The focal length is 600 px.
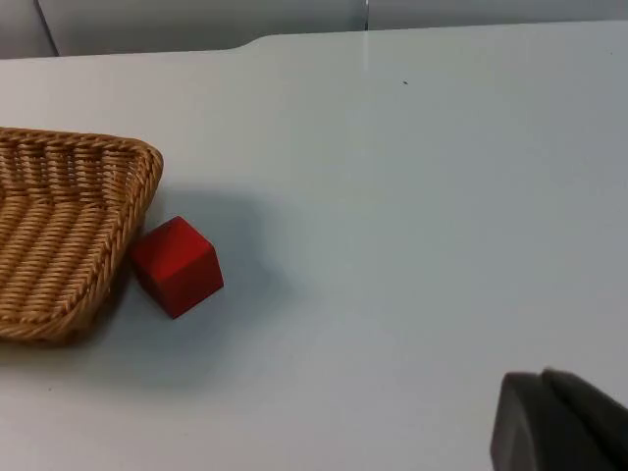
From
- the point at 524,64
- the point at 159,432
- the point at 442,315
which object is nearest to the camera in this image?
the point at 159,432

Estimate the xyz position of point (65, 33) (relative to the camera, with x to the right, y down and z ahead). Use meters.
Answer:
(-0.327, -0.289, 0.797)

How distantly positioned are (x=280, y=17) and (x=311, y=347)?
0.52 metres

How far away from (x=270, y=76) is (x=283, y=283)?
0.32 m

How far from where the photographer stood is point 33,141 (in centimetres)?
53.0

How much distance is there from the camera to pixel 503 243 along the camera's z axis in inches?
20.34

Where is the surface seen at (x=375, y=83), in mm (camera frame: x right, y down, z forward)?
(72, -196, 695)

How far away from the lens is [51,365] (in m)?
0.45

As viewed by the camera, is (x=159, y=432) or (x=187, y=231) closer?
(x=159, y=432)

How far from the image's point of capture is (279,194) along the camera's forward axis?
1.871ft

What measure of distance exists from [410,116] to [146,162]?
298 mm

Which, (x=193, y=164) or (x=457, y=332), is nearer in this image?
(x=457, y=332)

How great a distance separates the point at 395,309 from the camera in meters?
0.47

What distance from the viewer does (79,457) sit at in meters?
0.40

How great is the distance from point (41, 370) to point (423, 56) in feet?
1.80

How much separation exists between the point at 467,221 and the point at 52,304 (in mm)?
351

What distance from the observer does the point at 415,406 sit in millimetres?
415

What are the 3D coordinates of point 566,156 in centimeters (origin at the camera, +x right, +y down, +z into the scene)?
(25.0, -9.5, 59.4)

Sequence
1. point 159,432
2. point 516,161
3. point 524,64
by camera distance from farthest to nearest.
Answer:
point 524,64
point 516,161
point 159,432

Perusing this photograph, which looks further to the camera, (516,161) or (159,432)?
(516,161)

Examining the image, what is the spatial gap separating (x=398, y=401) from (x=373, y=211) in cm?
19.4

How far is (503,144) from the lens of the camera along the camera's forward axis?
2.003ft

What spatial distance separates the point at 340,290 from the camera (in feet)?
1.60
